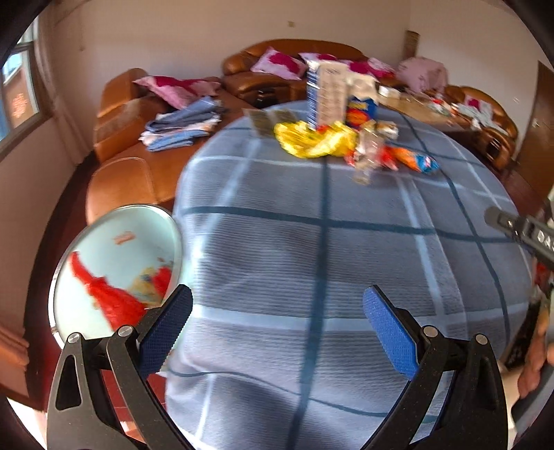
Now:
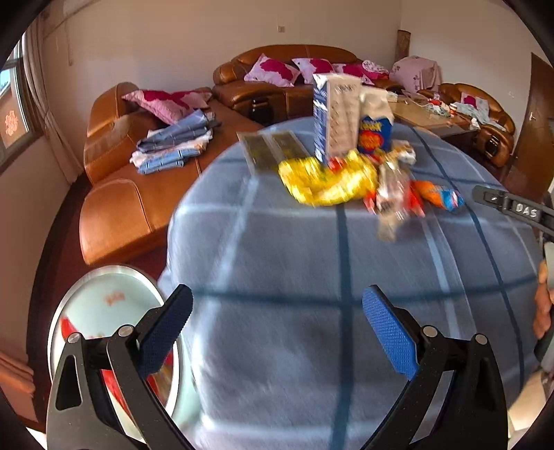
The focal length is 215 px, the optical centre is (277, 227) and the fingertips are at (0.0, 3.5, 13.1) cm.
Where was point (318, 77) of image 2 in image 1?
[314, 64]
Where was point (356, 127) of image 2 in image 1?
[343, 105]
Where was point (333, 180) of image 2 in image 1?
[318, 139]
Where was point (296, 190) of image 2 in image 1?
[288, 145]
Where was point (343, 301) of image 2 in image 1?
[322, 221]
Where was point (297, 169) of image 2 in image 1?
[289, 129]
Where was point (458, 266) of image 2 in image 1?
[430, 213]
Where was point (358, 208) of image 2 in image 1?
[340, 163]
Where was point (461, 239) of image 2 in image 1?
[434, 195]
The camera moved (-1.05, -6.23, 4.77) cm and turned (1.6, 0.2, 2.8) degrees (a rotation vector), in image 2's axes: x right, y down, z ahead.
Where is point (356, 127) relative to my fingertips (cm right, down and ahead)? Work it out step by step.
In image 1: (343, 105)
Lens distortion: too large to triangulate
Depth ~ 26.5 cm
Right of the camera ~ 11.2 cm
Down from the camera ~ -14.1 cm
From the fingertips = (right, down, depth) - fingertips = (11.2, -14.1, 26.5) - (0.0, 3.5, 13.1) = (11.2, -17.6, 13.4) cm
Is that point where the fingertips would close? no
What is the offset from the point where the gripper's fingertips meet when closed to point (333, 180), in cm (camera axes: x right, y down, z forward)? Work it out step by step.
In image 1: (318, 139)
Lens distortion: too large to triangulate
Depth ~ 21.8 cm
Right of the camera ~ 5.9 cm
Down from the camera ~ -5.0 cm
From the fingertips = (right, down, depth) - fingertips = (5.9, -5.0, 21.8) - (0.0, 3.5, 13.1) = (5.9, -8.5, 8.7) cm
Is that point where the fingertips would close? no
